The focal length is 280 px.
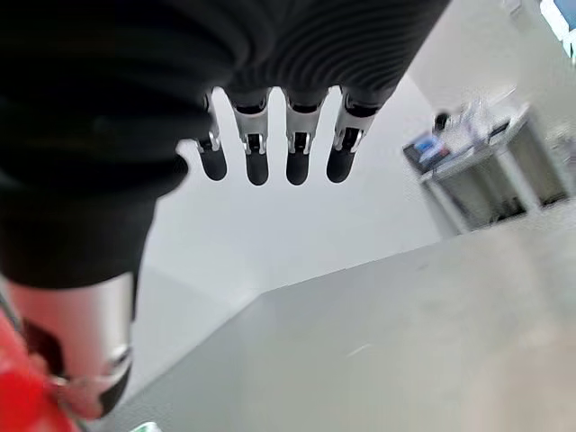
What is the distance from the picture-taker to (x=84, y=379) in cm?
7.2

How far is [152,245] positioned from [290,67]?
67.0cm

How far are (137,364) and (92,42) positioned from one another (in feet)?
2.27

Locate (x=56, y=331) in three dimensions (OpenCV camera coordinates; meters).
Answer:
(-0.047, 0.022, 0.062)

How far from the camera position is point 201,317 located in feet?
2.28

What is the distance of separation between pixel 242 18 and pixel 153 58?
0.054 feet

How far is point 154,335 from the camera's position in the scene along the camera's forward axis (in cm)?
63.2

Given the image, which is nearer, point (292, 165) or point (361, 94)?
point (361, 94)

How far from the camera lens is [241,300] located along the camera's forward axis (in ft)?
2.50

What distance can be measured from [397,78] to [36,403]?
0.17 meters

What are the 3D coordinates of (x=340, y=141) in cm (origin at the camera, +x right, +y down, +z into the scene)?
(3.5, -4.7, 15.2)

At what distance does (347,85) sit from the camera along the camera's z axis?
0.08 metres

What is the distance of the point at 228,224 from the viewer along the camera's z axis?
31.07 inches

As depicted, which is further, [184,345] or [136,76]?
[184,345]

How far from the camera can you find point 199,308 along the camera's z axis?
27.49 inches

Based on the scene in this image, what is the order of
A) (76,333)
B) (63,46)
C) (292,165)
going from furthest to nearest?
(292,165), (76,333), (63,46)

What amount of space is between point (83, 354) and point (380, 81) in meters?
0.10

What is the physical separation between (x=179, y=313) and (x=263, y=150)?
1.949 feet

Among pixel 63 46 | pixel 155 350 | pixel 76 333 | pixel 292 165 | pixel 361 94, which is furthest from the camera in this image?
pixel 155 350

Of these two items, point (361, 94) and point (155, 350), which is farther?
point (155, 350)

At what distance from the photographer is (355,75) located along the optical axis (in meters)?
0.07

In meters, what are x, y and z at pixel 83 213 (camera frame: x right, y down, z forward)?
(-0.034, -0.003, 0.050)

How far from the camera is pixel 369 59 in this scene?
0.226 feet
